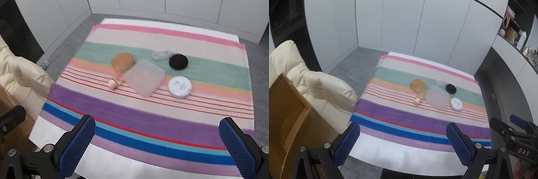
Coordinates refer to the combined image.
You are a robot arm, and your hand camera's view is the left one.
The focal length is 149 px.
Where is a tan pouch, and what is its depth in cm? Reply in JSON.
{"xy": [122, 61], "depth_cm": 40.8}
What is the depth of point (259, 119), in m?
0.724
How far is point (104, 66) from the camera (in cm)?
41.8
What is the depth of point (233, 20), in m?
1.068
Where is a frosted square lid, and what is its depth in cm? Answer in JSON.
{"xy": [144, 76], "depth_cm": 36.4}
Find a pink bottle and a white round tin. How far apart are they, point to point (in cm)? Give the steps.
Pink bottle: at (116, 82), depth ~ 36.4 cm
White round tin: at (179, 87), depth ~ 34.7 cm
Gap in the image plane ~ 15.4 cm
Depth gap = 36.4 - 34.7 = 1.7 cm
Straight-line distance = sqrt(gap in the image plane**2 + depth gap**2) = sqrt(15.4**2 + 1.7**2) = 15.5 cm
